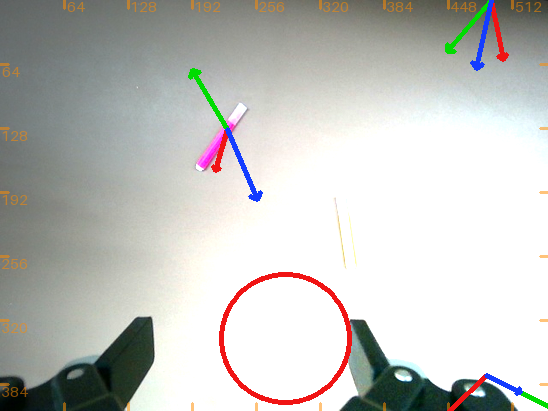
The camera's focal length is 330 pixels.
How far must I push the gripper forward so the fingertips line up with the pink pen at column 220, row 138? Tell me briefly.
About 41.6 cm, forward only.
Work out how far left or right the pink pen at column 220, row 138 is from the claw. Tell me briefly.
8.0 cm left or so.
